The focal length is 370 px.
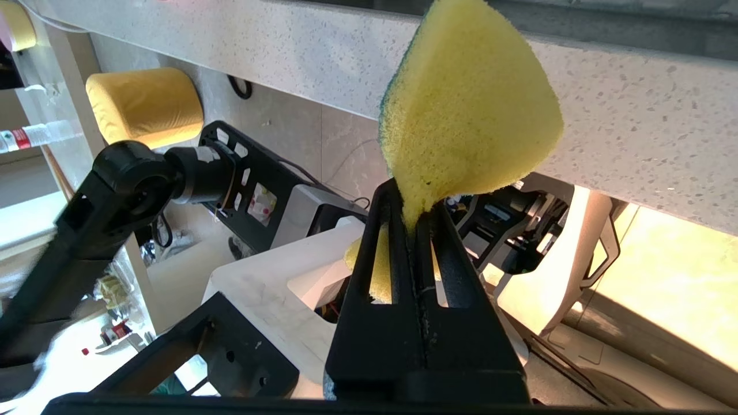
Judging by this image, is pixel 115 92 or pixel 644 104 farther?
pixel 115 92

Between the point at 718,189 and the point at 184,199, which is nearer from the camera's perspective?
the point at 718,189

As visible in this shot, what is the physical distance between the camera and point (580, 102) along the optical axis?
266mm

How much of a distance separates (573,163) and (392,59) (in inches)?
7.18

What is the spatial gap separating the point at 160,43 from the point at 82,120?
640mm

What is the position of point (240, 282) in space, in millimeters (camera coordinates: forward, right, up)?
(301, -104, -58)

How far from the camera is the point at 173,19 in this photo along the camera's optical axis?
1.784 ft

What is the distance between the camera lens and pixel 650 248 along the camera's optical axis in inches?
41.59

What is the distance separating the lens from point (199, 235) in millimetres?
3143

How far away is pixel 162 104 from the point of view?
201.8cm

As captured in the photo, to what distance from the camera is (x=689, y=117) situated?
233 mm

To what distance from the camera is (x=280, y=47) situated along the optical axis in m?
0.432

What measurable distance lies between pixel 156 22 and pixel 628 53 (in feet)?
2.069

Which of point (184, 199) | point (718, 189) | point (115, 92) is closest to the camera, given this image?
point (718, 189)

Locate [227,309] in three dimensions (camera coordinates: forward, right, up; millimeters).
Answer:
(277, -106, -74)

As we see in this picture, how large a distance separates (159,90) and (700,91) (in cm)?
232.5

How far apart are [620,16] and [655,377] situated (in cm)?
118.6

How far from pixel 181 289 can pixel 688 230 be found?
1.835 meters

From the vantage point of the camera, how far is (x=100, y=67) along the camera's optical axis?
9.625ft

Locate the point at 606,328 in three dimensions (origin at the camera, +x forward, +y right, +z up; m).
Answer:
(1.201, 0.777, -0.386)

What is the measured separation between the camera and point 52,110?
1125 mm

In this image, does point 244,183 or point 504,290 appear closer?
point 244,183

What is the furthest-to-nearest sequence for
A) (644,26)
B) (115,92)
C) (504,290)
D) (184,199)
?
(115,92)
(504,290)
(184,199)
(644,26)
